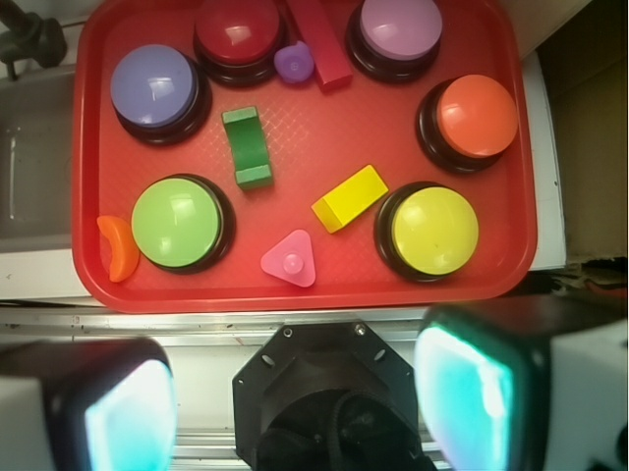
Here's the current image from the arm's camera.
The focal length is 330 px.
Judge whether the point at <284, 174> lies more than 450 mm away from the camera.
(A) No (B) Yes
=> (A)
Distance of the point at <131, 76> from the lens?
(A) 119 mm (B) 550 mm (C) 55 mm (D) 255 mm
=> (D)
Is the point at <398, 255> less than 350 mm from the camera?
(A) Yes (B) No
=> (A)
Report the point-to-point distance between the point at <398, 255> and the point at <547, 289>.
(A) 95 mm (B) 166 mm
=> (B)
